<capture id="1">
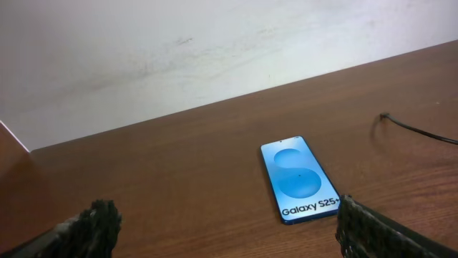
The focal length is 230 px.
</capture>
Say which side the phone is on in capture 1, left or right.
right
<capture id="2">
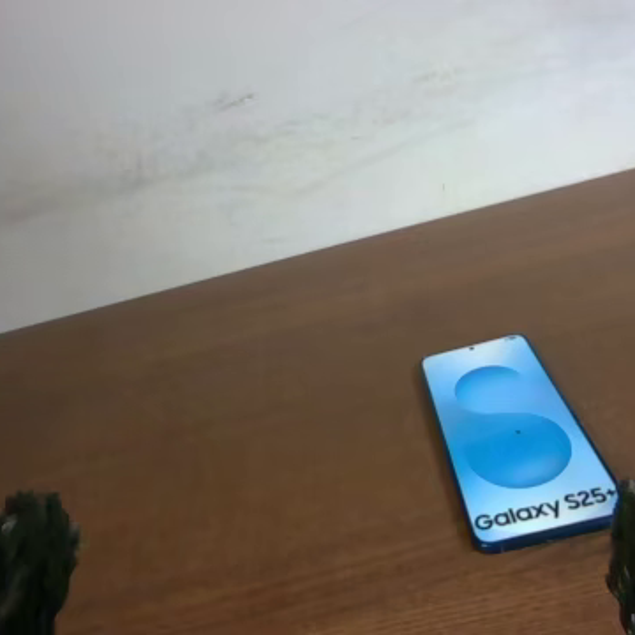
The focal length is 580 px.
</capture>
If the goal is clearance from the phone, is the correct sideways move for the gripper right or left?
left
